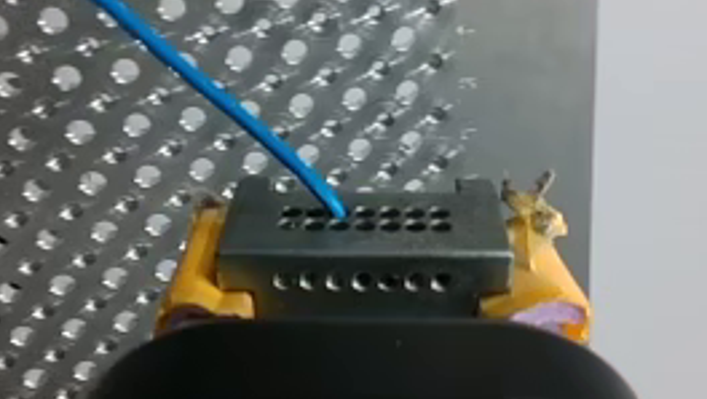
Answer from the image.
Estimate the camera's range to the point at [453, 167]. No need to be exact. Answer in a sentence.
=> It's 0.34 m away.
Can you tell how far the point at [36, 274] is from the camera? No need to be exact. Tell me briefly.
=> Estimated at 0.33 m.
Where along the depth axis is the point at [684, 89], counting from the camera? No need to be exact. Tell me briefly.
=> 0.44 m from the camera.
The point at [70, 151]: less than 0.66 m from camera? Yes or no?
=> yes
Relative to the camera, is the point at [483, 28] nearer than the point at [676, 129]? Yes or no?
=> yes
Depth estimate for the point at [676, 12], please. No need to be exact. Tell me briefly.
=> Looks like 0.41 m.
